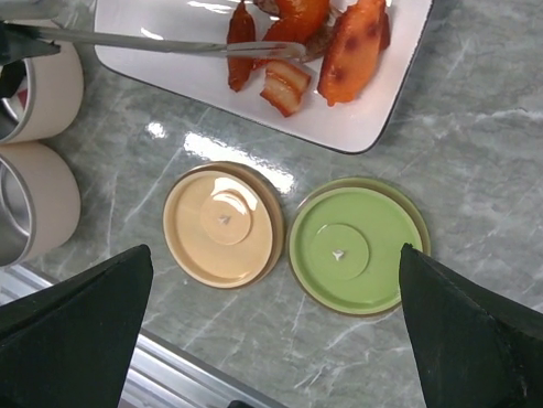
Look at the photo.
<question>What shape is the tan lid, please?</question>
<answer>Round, like a disc</answer>
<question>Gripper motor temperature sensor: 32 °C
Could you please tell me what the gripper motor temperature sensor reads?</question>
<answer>32 °C</answer>
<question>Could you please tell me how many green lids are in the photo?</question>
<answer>There is one green lid.</answer>
<question>Please determine whether pixel (469,145) is closer to the camera than the tan lid @ (225,224).</question>
<answer>yes</answer>
<question>Which is closer: pixel (43,66), the orange-red food chunks @ (306,17)?</question>
<answer>the orange-red food chunks @ (306,17)</answer>
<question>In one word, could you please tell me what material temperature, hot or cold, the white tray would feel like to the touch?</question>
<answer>Unknown</answer>
